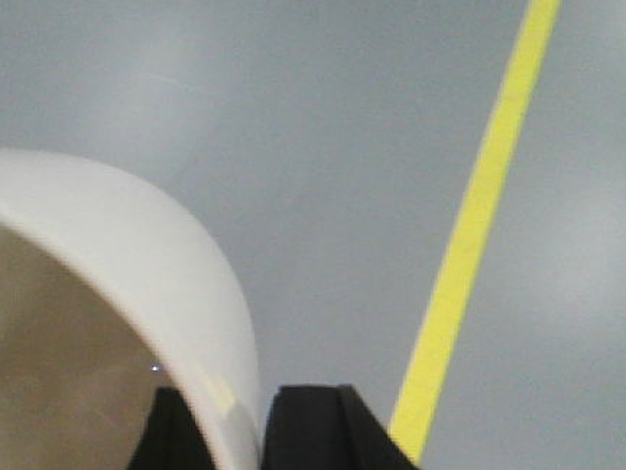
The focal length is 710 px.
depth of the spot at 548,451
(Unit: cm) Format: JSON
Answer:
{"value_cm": 124.0}
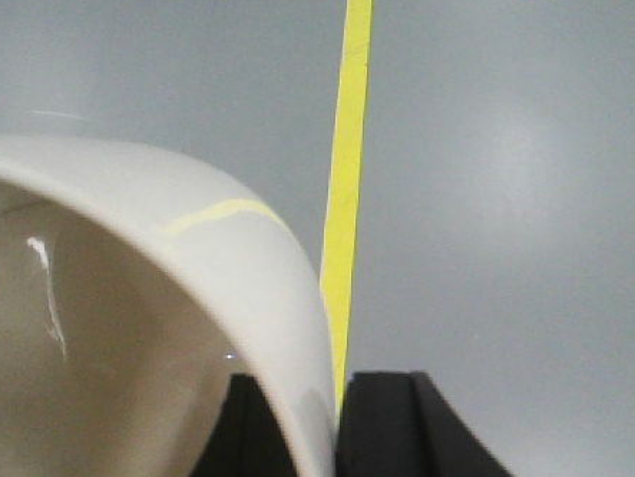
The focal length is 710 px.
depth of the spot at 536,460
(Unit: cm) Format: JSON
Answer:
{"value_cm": 98.5}
